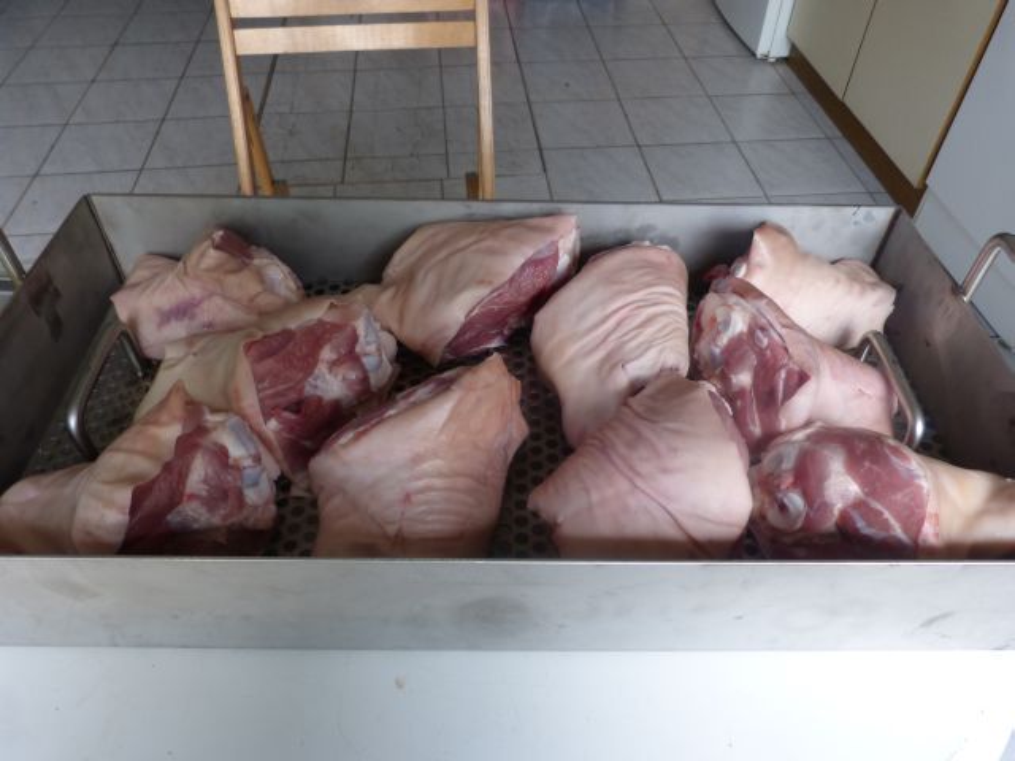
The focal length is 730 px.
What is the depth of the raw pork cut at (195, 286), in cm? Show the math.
Edges: (119, 321), (276, 256)
Actual span ≈ 16.6 cm
Span in pixels = √((276 − 119)² + (321 − 256)²) = 170 px
Depth = focal length × actual span ÷ span in pixels = 730 × 16.6 ÷ 170 = 71.3 cm
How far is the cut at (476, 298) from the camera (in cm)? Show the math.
Edges: (381, 276), (569, 276)
Actual span ≈ 18.5 cm
Span in pixels = 569 − 381 = 188 px
Depth = focal length × actual span ÷ span in pixels = 730 × 18.5 ÷ 188 = 71.8 cm
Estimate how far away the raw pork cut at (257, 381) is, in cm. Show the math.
Edges: (150, 385), (391, 385)
Actual span ≈ 20.5 cm
Span in pixels = 391 − 150 = 241 px
Depth = focal length × actual span ÷ span in pixels = 730 × 20.5 ÷ 241 = 62.1 cm
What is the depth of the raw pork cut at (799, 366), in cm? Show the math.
Edges: (697, 304), (892, 435)
Actual span ≈ 20.3 cm
Span in pixels = √((892 − 697)² + (435 − 304)²) = 235 px
Depth = focal length × actual span ÷ span in pixels = 730 × 20.3 ÷ 235 = 63.1 cm
